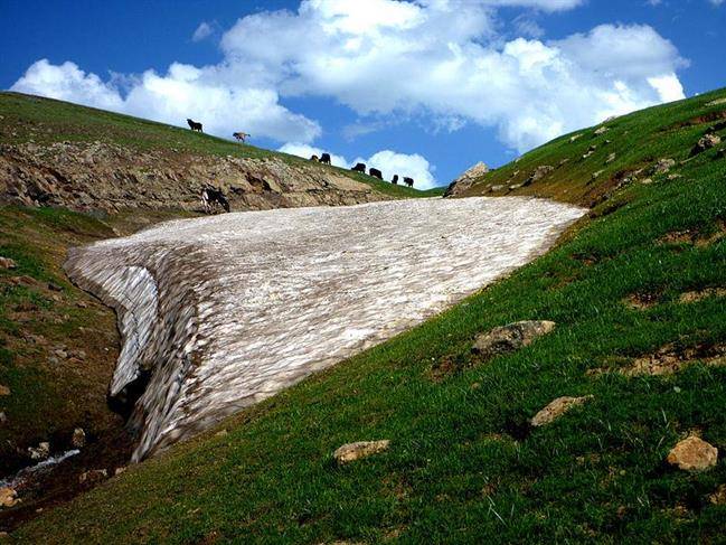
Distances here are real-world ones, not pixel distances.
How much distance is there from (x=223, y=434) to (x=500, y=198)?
47.5 meters

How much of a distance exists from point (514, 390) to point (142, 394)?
19611mm

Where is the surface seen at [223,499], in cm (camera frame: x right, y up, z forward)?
(-266, -432, 1041)

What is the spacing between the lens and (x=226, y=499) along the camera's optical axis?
1035 cm

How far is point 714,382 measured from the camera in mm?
7749

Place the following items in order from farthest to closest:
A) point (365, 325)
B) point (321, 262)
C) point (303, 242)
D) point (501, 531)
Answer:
point (303, 242) > point (321, 262) > point (365, 325) > point (501, 531)

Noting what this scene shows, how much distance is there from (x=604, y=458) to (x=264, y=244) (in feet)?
124

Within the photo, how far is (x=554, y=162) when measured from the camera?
207 feet

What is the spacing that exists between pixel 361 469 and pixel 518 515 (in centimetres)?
326

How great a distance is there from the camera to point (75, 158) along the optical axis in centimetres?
7923

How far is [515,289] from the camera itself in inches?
653

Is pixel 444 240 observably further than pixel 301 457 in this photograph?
Yes

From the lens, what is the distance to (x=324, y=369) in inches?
682

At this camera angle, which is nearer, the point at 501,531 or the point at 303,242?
the point at 501,531

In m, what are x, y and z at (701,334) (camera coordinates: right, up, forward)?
(5.65, -1.03, 9.11)

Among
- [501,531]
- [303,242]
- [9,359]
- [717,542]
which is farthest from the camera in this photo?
[303,242]

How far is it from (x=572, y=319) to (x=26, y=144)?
84699 millimetres

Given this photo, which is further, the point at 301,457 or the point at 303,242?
the point at 303,242

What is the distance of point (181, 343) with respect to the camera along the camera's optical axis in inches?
934

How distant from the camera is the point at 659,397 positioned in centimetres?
787

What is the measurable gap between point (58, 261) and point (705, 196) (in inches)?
1941

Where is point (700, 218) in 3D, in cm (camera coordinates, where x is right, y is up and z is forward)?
(898, 143, 1453)

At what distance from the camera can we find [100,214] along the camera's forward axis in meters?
74.0
